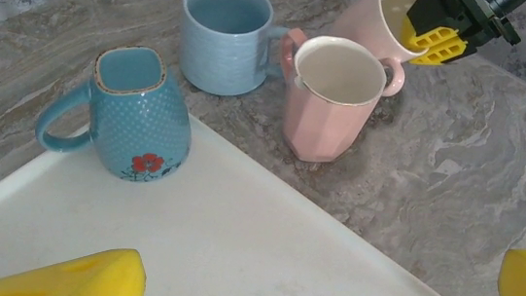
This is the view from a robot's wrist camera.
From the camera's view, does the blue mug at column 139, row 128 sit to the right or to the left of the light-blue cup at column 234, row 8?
left
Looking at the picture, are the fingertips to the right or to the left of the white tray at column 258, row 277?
right
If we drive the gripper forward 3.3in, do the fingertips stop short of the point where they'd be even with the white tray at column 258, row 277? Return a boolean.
true
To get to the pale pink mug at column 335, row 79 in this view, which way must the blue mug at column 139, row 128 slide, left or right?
right
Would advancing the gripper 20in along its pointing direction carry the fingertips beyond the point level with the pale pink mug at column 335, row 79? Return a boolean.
true
